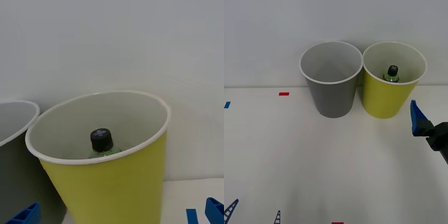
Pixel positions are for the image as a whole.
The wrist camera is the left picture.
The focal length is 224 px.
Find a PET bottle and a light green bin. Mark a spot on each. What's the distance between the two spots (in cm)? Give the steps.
PET bottle: pixel (101, 143), depth ≈ 30.1 cm
Light green bin: pixel (110, 198), depth ≈ 28.4 cm
Difference in the image plane ≈ 7.2 cm
Depth difference = 30.1 - 28.4 = 1.7 cm
Distance = √(difference in the image plane² + depth difference²) = √(7.2² + 1.7²) = 7.4 cm
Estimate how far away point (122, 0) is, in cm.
33.7
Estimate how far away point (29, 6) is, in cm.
34.7
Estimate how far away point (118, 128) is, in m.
0.428
